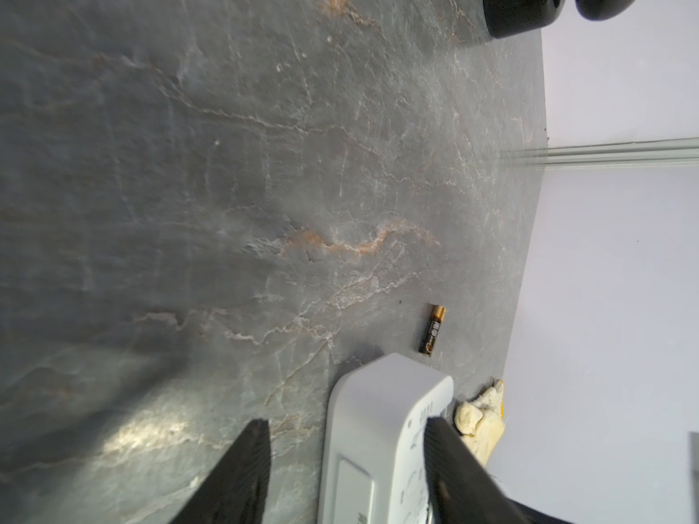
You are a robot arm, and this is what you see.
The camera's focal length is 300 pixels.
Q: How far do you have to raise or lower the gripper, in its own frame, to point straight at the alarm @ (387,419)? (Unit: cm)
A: Move 3.9cm down.
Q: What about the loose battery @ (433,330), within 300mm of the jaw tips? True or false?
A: true
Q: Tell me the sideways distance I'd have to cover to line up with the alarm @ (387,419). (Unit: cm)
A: Should be 2.2cm right.
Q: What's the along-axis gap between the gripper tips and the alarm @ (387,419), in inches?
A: About 1.4in.
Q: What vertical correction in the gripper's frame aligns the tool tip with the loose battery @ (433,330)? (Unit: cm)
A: It's 7.8cm down in the gripper's frame.
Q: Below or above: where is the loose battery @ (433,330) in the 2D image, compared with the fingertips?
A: In the 2D image, the loose battery @ (433,330) is above the fingertips.
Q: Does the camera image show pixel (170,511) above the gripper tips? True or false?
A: False.
